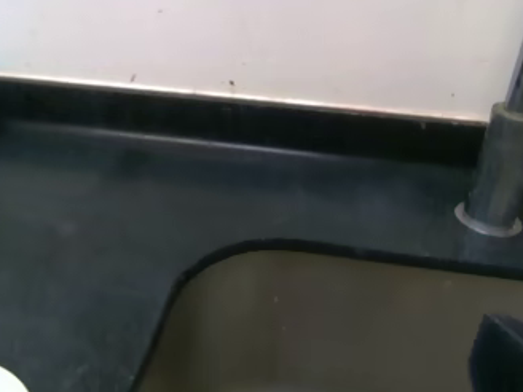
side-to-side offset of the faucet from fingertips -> 21.3 cm right.
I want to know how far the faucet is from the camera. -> About 37.6 cm.
